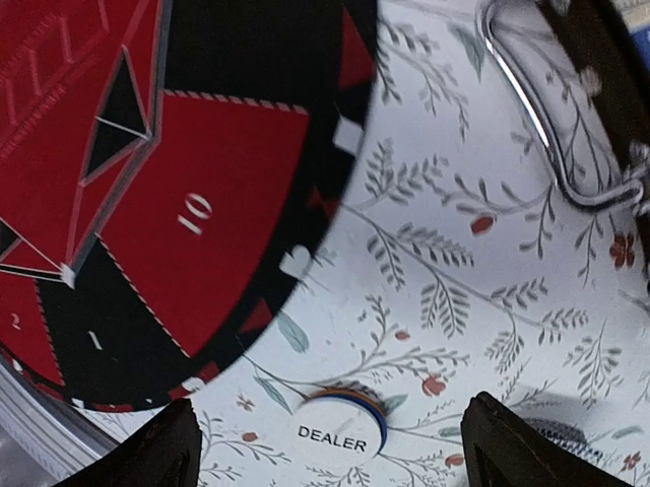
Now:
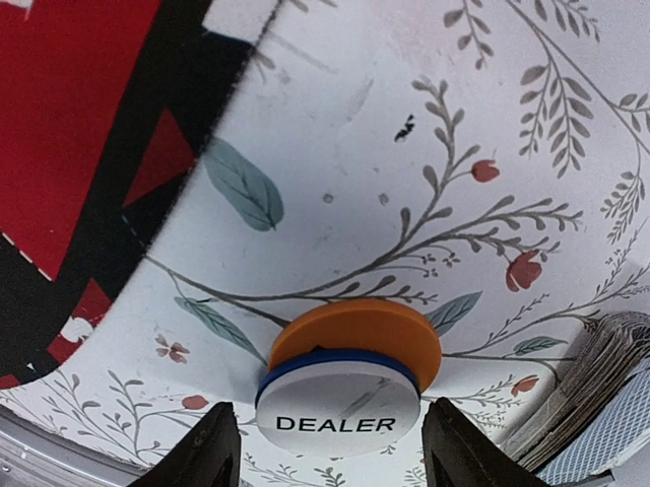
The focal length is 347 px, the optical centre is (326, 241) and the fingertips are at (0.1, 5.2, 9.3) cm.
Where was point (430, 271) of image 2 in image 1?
[377, 380]
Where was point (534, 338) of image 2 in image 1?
[451, 427]
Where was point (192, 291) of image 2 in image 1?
[263, 374]
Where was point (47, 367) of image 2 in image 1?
[161, 403]
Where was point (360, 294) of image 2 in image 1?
[342, 387]
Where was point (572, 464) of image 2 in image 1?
out of view
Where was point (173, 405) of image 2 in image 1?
[236, 437]
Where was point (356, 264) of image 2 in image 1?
[340, 372]
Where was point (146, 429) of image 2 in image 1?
[213, 453]
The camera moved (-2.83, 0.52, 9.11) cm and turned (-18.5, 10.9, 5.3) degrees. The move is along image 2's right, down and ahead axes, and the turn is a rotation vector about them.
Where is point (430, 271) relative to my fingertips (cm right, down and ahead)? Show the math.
Match in image 1: (377, 380)
Lens distortion: small
Without the rotation = (377, 380) rotated by (18.5, -10.9, -5.3) degrees = (316, 258)
Disparity in x = 316 - 430 = -114 px
Pixels from centre = 316 - 326 = -10 px
Depth = (focal length * move right - pixels from centre * move ahead) / disparity = (347 * (-2.83) - (-10) * 9.11) / (-114) = (-982.01 - (-91.1)) / (-114) = -890.91 / (-114) = 7.8 cm
Right of the camera = (x - centre x) * depth / focal length = (430 - 326) * 7.8 / 347 = 2.3 cm
Down from the camera = (y - centre y) * depth / focal length = (271 - 241) * 7.8 / 347 = 0.7 cm
From the fingertips = (right, down, depth) - fingertips = (2.3, 0.7, 7.8) - (0.1, 5.2, 9.3) = (2.2, -4.5, -1.5) cm
Between the fingers? no
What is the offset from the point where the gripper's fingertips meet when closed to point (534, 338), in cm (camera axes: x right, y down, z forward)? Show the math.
Match in image 1: (451, 427)
Lens distortion: noticeable, but triangulation still works here
Without the rotation = (451, 427) rotated by (18.5, -10.9, -5.3) degrees = (381, 288)
Disparity in x = 381 - 534 = -153 px
Pixels from centre = 381 - 326 = 55 px
Depth = (focal length * move right - pixels from centre * move ahead) / disparity = (347 * (-2.83) - 55 * 9.11) / (-153) = (-982.01 - 501.05) / (-153) = -1483.06 / (-153) = 9.7 cm
Right of the camera ≈ 6.8 cm
Down from the camera ≈ 3.2 cm
From the fingertips = (right, down, depth) - fingertips = (6.8, 3.2, 9.7) - (0.1, 5.2, 9.3) = (6.7, -2.0, 0.4) cm
Between the fingers? no
